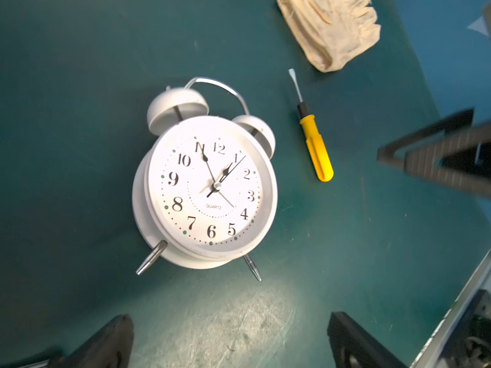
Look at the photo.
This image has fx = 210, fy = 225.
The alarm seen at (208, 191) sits 8 centimeters from the gripper's fingertips.
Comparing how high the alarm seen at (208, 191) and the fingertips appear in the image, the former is higher.
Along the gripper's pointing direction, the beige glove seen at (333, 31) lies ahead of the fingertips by 33 centimeters.
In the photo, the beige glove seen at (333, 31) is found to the right of the gripper.
